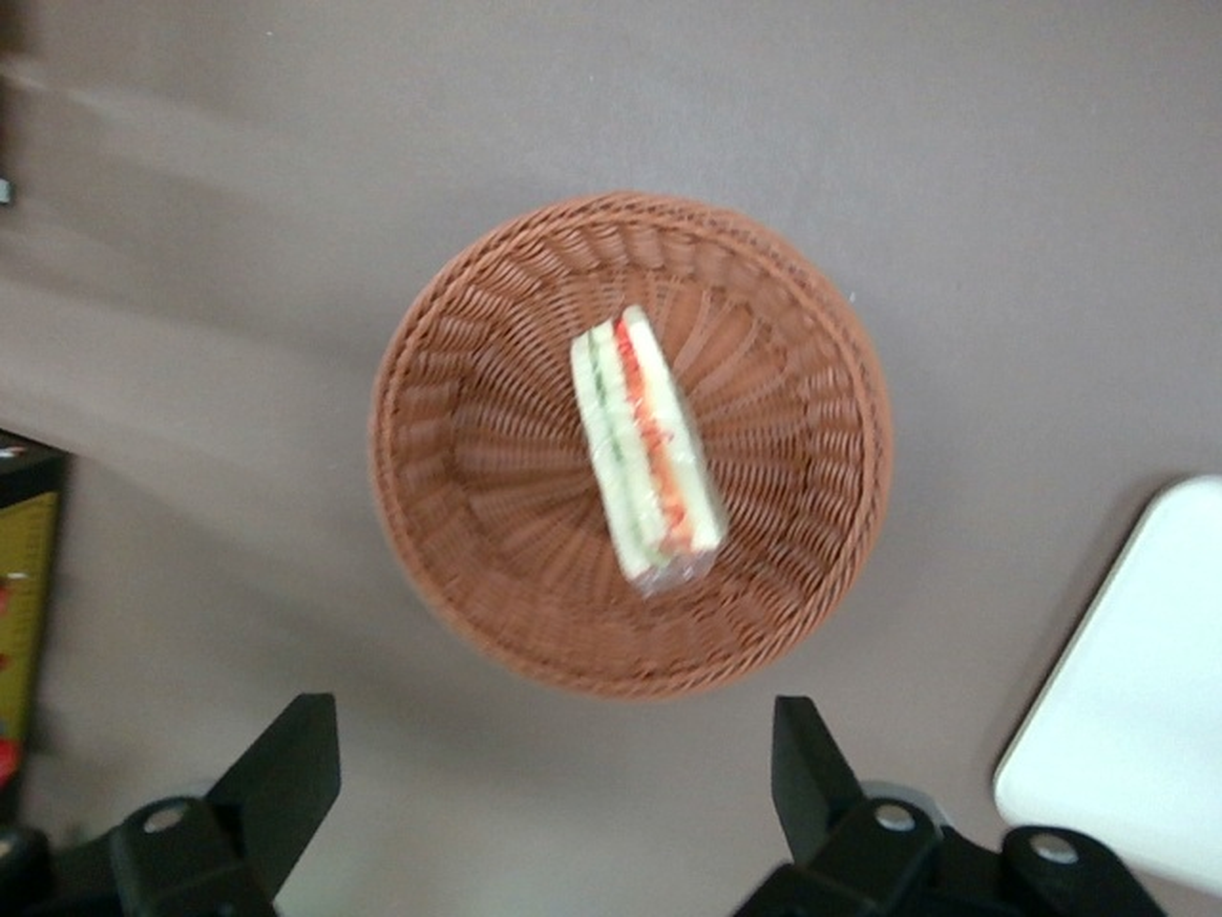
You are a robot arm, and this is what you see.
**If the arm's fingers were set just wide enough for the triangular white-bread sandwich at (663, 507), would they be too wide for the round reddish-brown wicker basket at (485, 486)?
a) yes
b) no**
b

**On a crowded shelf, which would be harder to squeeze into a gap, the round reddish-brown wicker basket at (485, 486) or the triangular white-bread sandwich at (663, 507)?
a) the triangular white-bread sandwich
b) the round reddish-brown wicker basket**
b

